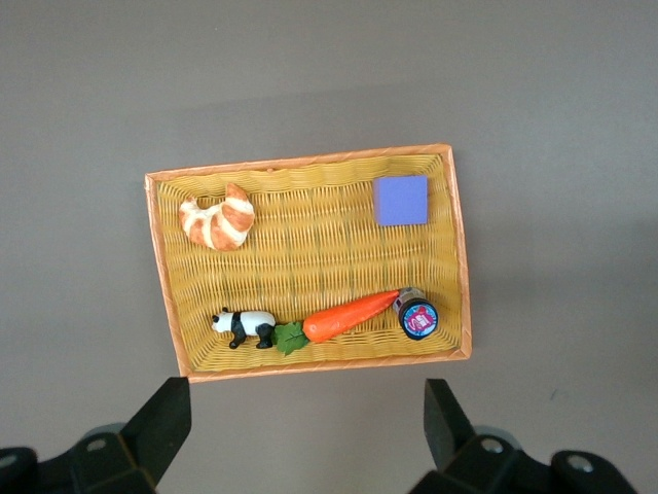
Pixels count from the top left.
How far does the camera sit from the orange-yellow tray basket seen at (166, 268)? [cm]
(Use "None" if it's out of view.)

52.5 centimetres

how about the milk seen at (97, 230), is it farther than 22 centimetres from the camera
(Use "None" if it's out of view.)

None

